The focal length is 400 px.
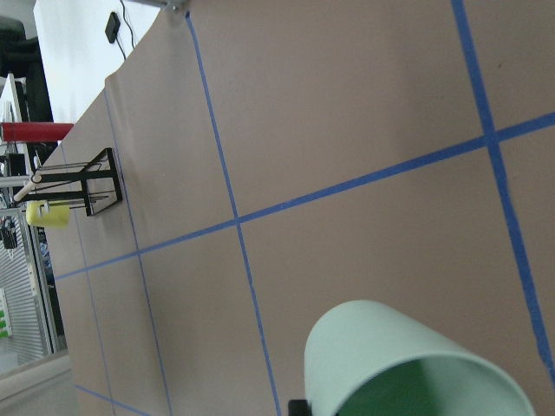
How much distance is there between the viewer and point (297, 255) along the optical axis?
0.53 metres

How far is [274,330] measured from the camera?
0.58 m

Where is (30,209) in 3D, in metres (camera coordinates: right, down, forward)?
(-0.596, 0.007, 0.964)

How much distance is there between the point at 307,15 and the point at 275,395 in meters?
0.52

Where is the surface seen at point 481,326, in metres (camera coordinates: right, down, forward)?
(0.185, 0.109, 0.362)

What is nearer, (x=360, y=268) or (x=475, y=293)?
(x=475, y=293)

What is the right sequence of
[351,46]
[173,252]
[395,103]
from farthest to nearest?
[173,252], [351,46], [395,103]

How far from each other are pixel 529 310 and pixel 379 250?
14.8 centimetres

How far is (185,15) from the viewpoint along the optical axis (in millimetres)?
626

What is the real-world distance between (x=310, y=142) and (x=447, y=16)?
0.20 meters

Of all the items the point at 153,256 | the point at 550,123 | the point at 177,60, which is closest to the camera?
the point at 550,123

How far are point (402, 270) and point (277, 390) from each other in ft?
0.99

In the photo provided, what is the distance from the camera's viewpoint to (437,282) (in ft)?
1.28

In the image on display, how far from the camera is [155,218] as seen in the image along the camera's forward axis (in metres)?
0.77

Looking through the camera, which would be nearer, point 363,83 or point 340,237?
point 363,83

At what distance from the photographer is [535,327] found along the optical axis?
33.1 centimetres

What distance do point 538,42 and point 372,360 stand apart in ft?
0.98

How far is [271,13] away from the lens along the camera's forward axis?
0.50m

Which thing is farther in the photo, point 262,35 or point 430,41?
point 262,35

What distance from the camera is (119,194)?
0.85 metres

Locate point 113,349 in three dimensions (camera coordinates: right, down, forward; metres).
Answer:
(-0.394, 0.343, 0.957)

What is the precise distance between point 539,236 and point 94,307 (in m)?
0.99

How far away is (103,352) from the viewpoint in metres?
0.99
